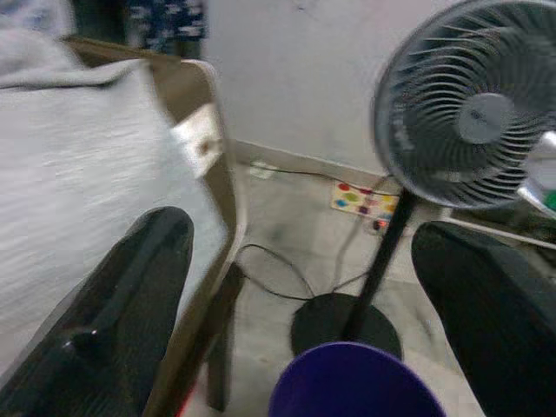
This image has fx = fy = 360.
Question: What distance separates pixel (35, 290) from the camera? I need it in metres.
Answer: roughly 0.140 metres

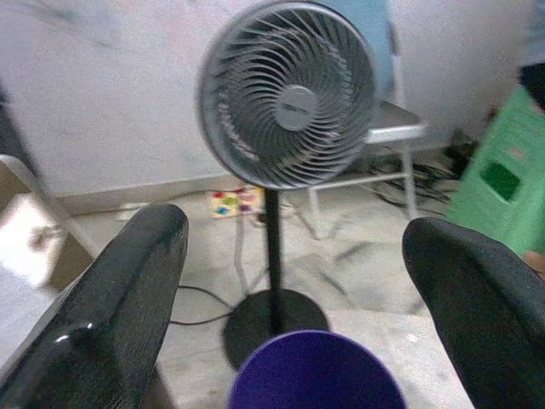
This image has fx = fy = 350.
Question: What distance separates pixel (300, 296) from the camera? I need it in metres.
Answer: roughly 1.028 metres

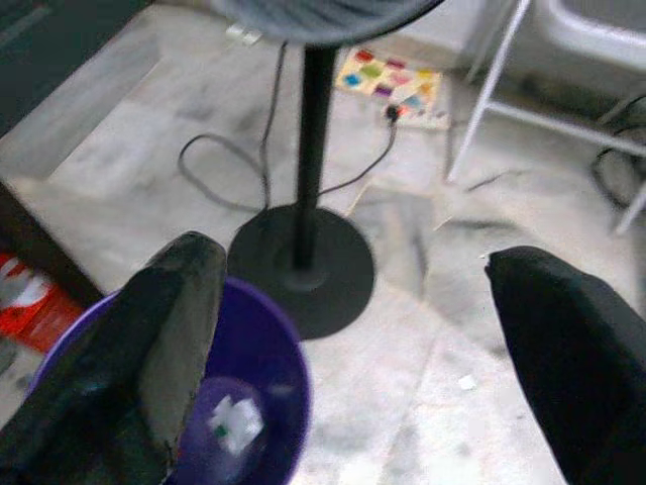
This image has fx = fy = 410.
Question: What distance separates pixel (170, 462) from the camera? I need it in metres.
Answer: roughly 0.072 metres

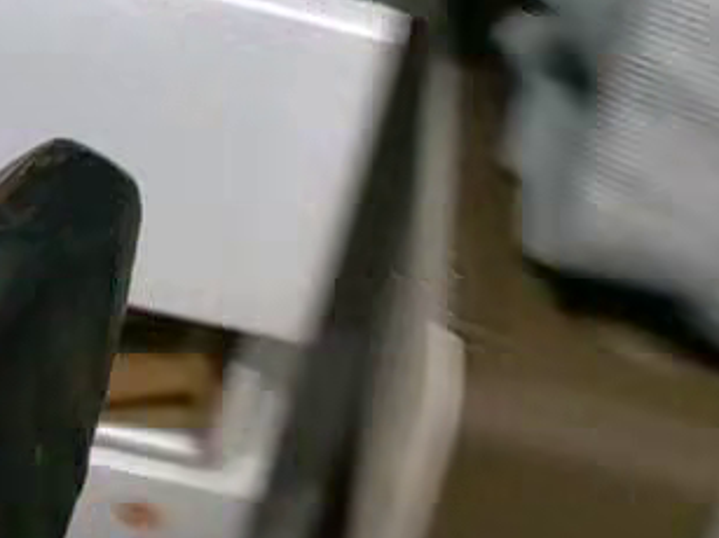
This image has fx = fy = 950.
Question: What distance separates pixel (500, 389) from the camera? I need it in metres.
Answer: roughly 0.226 metres

